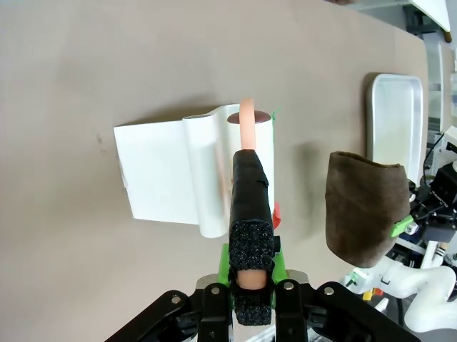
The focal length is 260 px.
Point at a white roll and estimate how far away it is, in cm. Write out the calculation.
Position in the image: (203, 139)
Endpoints: (192, 178), (227, 173)
Span in pixels = sqrt((227 - 192)**2 + (178 - 173)**2) = 35 px
True span ~ 2.9 cm
Distance = focal length * true span / span in pixels = 260 * 2.9 / 35 = 21.5 cm
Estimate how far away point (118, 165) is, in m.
0.255
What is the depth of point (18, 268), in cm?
21.3
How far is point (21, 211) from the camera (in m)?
0.208
